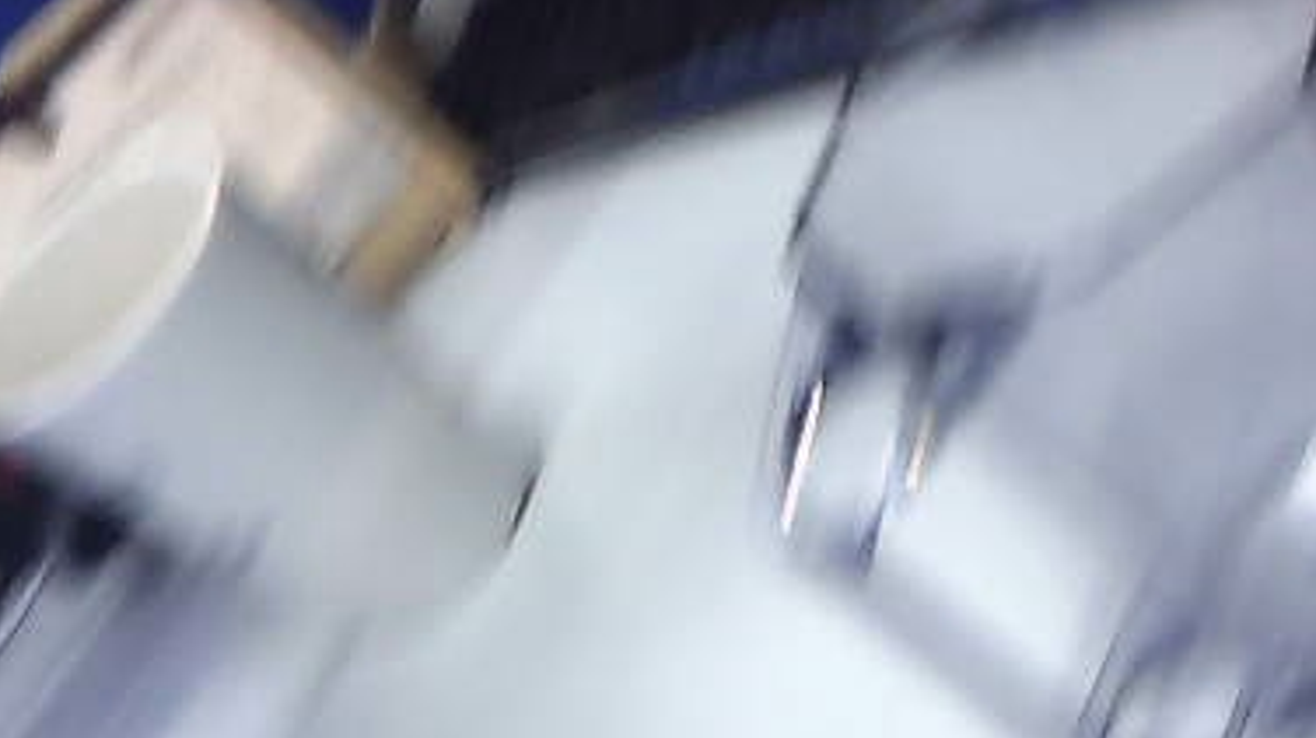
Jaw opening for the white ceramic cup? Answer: 0.076 m.
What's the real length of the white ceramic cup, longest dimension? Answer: 0.135 m.
